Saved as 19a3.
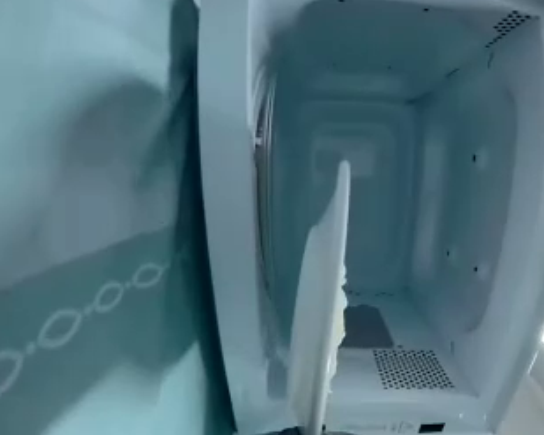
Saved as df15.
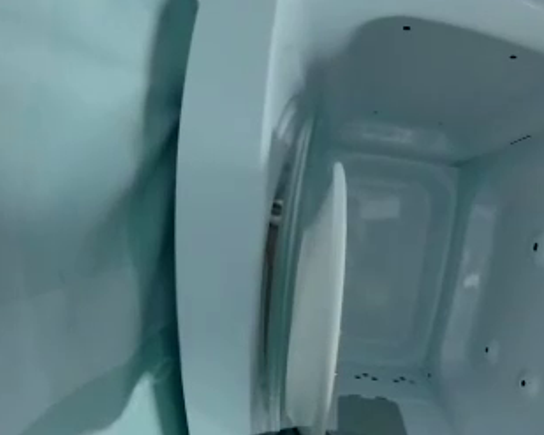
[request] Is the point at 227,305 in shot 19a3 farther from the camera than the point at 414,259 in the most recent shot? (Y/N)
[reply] N
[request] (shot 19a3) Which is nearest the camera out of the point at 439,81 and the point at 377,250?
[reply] the point at 439,81
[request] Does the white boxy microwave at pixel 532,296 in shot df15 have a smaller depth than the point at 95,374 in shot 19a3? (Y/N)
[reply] N
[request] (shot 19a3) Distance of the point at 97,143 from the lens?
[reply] about 10.6cm
